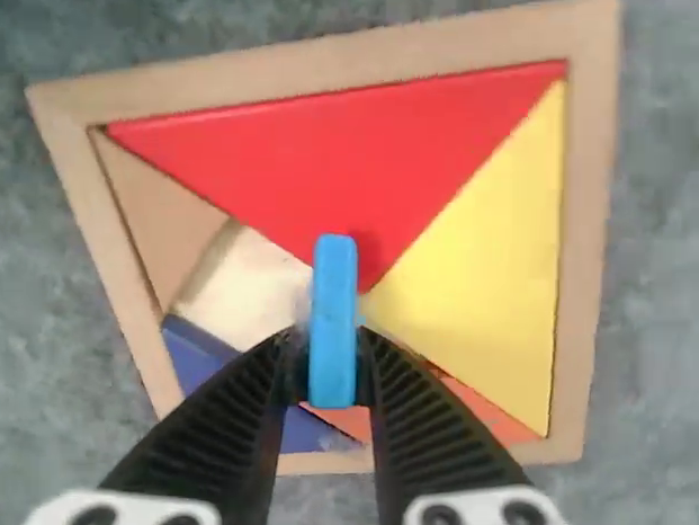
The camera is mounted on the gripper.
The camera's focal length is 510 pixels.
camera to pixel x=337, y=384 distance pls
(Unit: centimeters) 10.9 centimeters
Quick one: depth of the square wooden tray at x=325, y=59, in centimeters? 10.2 centimeters
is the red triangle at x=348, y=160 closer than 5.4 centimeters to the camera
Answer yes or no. No
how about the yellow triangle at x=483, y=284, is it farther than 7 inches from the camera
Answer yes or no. No
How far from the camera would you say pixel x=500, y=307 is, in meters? 0.126 meters
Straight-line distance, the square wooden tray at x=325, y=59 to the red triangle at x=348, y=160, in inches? 0.8 inches
